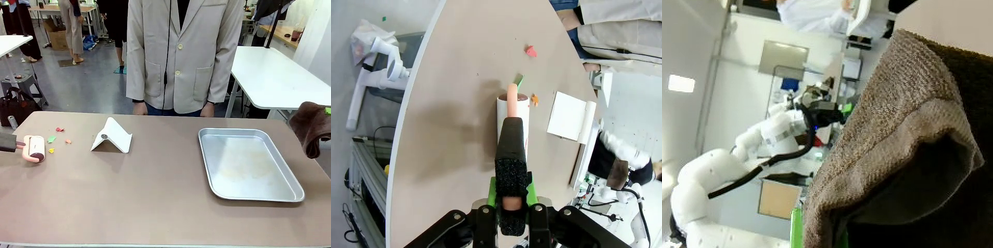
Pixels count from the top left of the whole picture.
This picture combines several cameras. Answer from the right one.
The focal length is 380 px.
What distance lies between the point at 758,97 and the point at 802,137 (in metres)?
4.95

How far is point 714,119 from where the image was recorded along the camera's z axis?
5.92 m

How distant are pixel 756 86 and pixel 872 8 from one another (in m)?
4.38

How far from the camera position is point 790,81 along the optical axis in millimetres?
6171

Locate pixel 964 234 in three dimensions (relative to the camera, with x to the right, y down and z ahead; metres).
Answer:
(0.052, 0.042, 0.135)

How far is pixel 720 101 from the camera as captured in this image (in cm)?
595.6

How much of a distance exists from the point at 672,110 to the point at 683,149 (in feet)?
2.80

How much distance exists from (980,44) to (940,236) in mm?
539

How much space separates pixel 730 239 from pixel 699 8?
172.44 inches

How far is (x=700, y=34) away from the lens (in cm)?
504.5

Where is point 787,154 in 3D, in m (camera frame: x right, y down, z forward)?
(-0.132, 0.100, 1.251)

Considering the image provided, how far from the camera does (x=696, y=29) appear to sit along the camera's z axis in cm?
480.8

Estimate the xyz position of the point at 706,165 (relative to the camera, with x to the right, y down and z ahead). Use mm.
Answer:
(-363, 126, 1099)

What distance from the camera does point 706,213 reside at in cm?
105.1

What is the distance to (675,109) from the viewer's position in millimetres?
4494

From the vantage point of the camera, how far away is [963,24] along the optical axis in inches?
26.43

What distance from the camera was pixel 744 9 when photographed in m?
6.14
